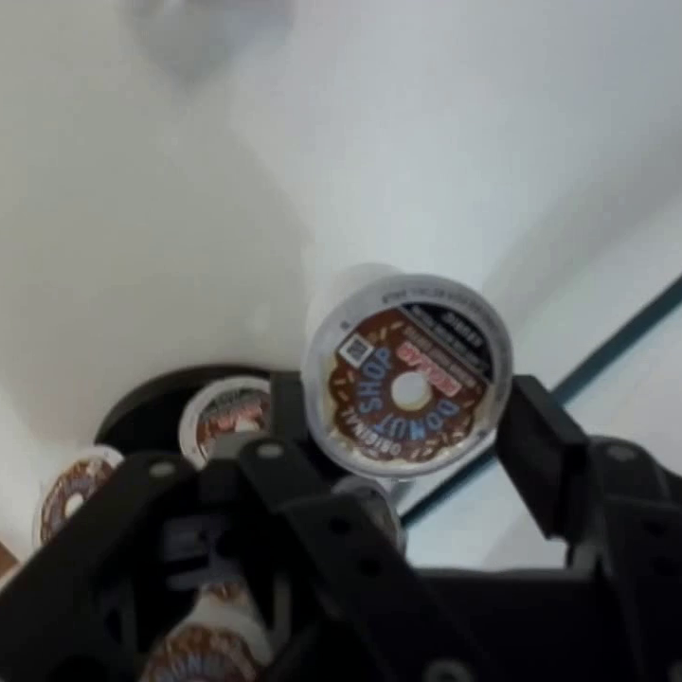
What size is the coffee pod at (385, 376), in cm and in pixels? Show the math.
Real size ≈ 4.8 cm
Edges: (302, 376), (511, 376)
Size in the image = 511 - 302 = 209 px
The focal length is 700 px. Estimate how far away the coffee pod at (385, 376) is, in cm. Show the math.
Distance from the camera = focal length × real size / size in the image = 700 × 4.8 / 209 = 16.1 cm
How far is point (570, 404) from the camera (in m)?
0.327
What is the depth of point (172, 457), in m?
0.121
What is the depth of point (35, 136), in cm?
27.1
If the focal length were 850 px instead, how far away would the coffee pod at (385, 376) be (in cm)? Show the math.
Distance from the camera = focal length × real size / size in the image = 850 × 4.8 / 209 = 19.5 cm
